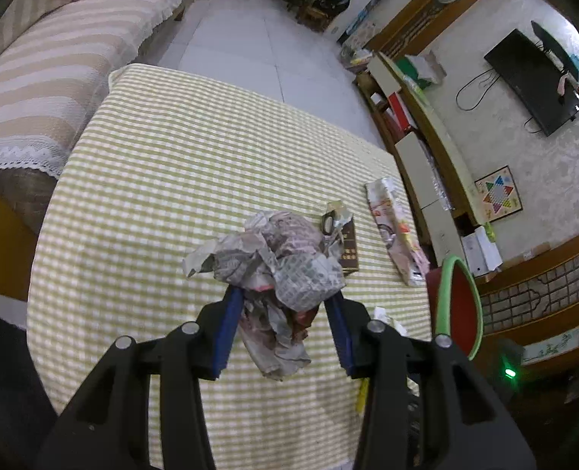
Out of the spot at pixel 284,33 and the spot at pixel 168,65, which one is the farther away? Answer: The spot at pixel 284,33 is more distant.
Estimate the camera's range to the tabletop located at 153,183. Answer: About 0.199 meters.
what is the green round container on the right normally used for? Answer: it looks like a bin or tub, so it's normally used for holding trash or other items.
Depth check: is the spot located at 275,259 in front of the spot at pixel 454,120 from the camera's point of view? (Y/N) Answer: Y
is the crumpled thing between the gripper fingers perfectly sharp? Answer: no, it looks a little soft and blurry.
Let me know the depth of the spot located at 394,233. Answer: About 0.328 meters.
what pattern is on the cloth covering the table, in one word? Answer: checkered
